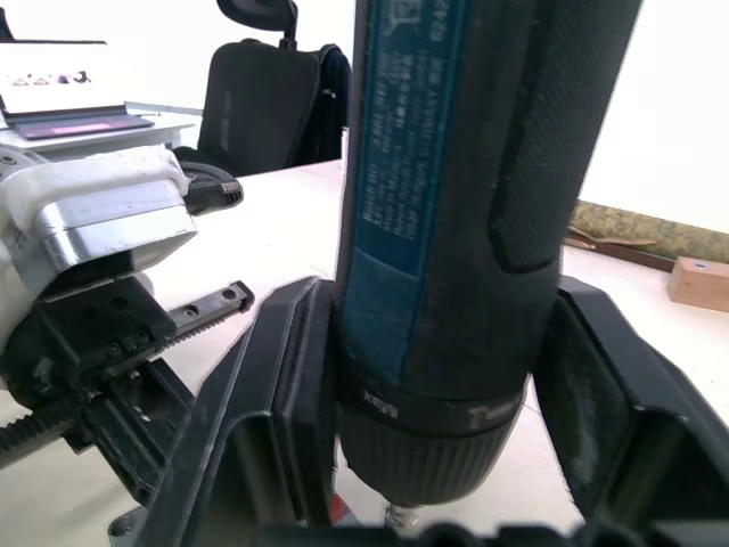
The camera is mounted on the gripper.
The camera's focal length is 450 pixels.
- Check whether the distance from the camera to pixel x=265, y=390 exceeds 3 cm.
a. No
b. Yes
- b. Yes
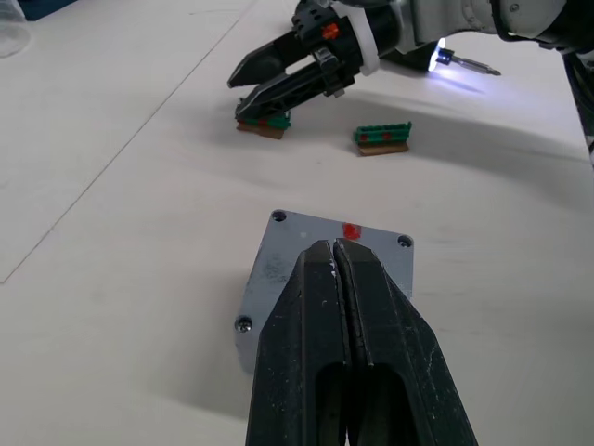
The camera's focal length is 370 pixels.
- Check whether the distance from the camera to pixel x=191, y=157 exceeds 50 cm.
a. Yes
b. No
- b. No
